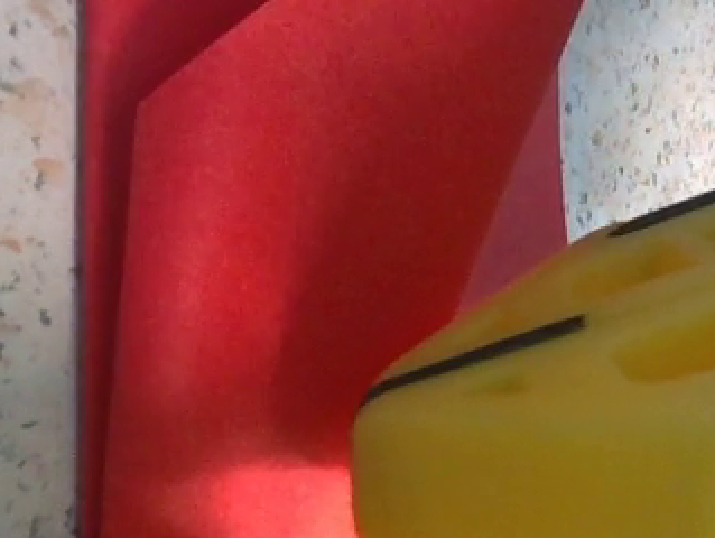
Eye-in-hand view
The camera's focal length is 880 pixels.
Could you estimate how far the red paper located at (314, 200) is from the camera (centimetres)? Around 9.3 centimetres.
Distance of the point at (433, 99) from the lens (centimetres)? Around 10.7 centimetres.
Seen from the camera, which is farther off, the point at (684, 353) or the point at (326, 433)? The point at (326, 433).
